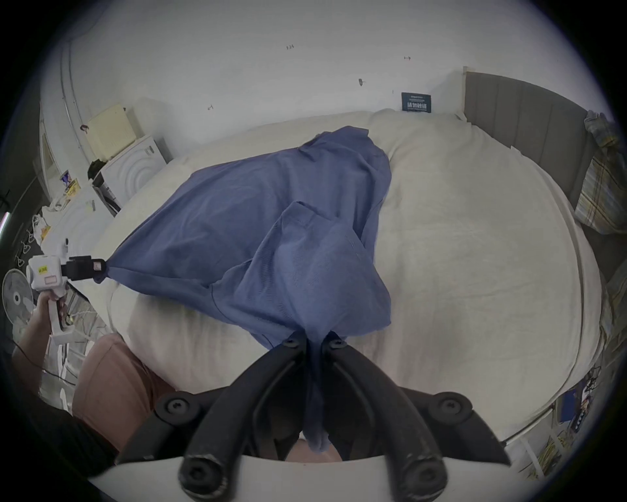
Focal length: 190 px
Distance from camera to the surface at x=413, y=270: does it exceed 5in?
Yep
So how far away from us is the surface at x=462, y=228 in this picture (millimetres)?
205mm from the camera.
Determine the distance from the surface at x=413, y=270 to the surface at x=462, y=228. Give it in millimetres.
Approximately 111mm.
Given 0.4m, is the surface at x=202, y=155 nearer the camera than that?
Nope
